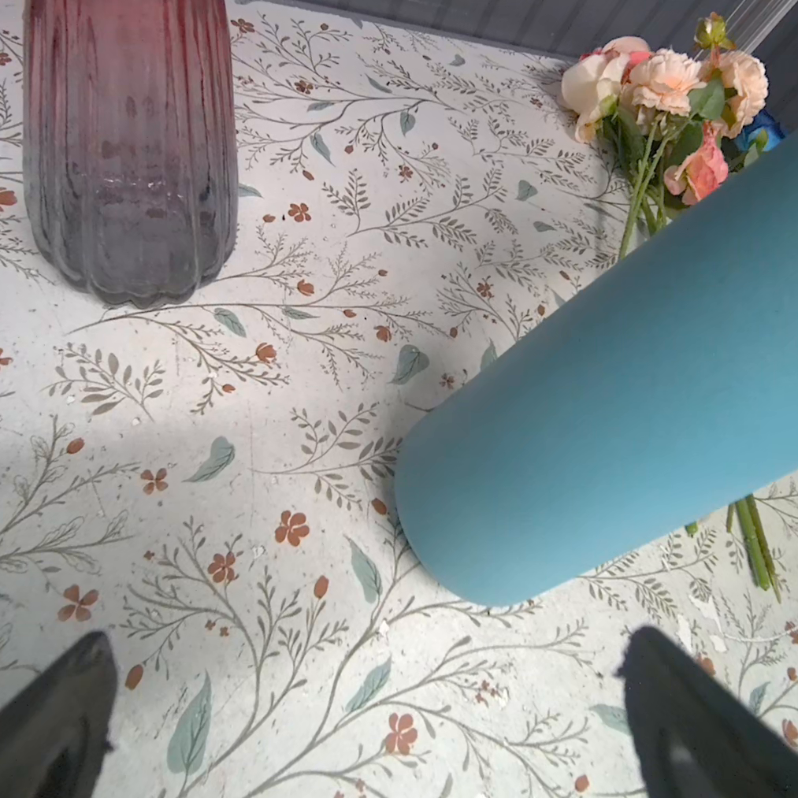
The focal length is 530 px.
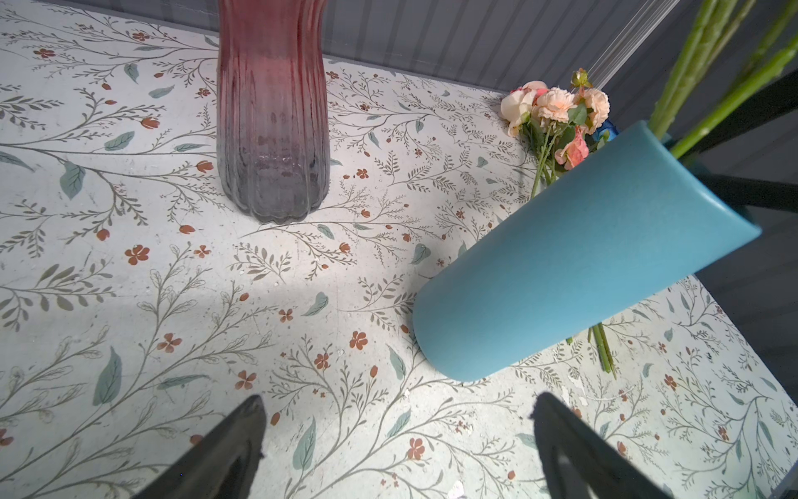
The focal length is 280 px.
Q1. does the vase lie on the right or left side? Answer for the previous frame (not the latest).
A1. Left

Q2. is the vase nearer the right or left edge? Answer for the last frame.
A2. Left

